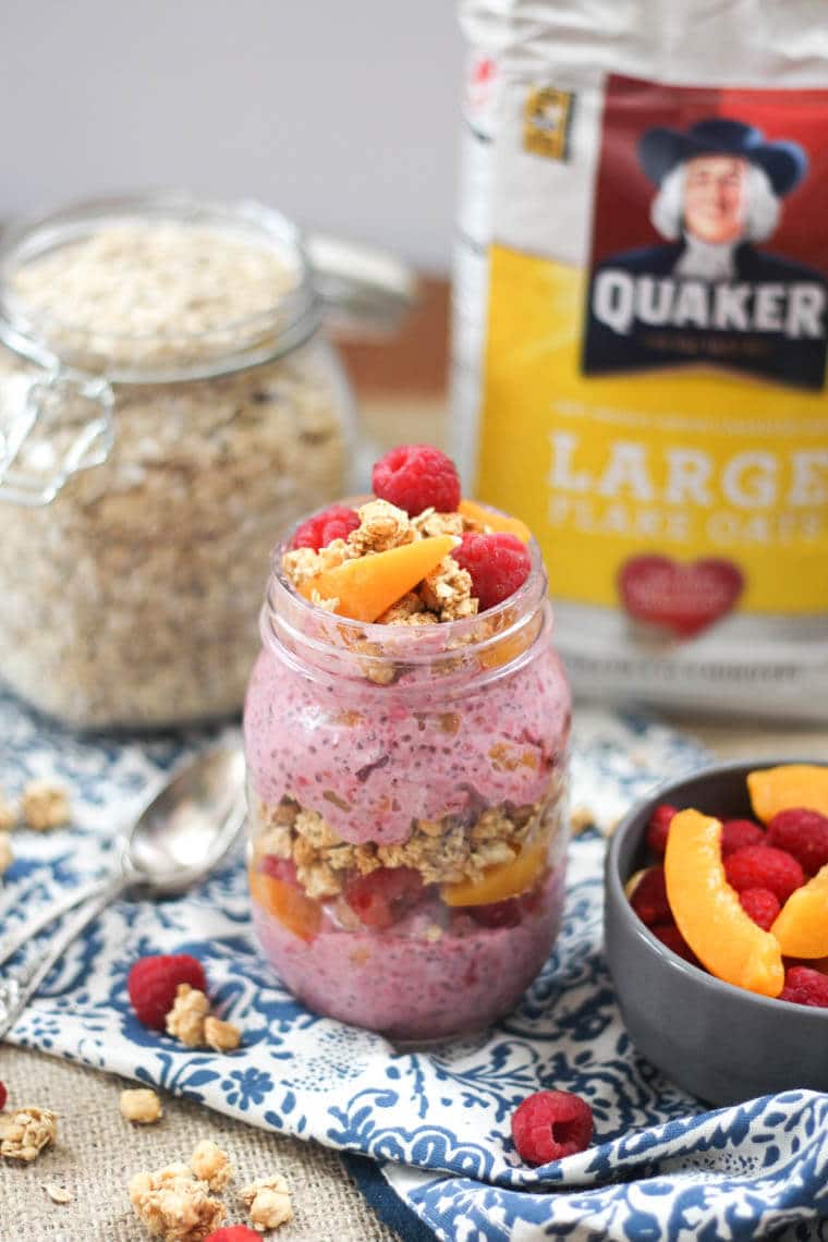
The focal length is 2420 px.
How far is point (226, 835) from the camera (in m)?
0.70
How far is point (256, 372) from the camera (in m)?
0.72
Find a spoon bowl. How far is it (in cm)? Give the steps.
Position in the image: (187, 824)
Edge pixels: (142, 885), (240, 751)
Apparent span = √((240 - 142)² + (885 - 751)²) = 166 px
Real span ≈ 4.8 cm
Distance = focal length × real span / apparent span = 2420 × 4.8 / 166 = 70.0 cm
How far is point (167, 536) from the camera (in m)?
0.70
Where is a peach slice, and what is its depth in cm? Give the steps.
Position in the image: (717, 910)
Edge pixels: (672, 819), (763, 995)
Apparent span = √((763 - 672)² + (995 - 819)²) = 198 px
Real span ≈ 4.7 cm
Distance = focal length × real span / apparent span = 2420 × 4.7 / 198 = 57.4 cm
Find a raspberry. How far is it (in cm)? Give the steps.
Position in the image: (417, 479)
Edge pixels: (374, 469), (460, 489)
Apparent span = √((460 - 374)² + (489 - 469)²) = 88 px
Real span ≈ 2.2 cm
Distance = focal length × real span / apparent span = 2420 × 2.2 / 88 = 60.5 cm
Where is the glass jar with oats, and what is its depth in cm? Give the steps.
Position in the image: (409, 769)
Edge pixels: (409, 446), (409, 1043)
Apparent span = 1043 - 446 = 597 px
Real span ≈ 14.6 cm
Distance = focal length × real span / apparent span = 2420 × 14.6 / 597 = 59.2 cm
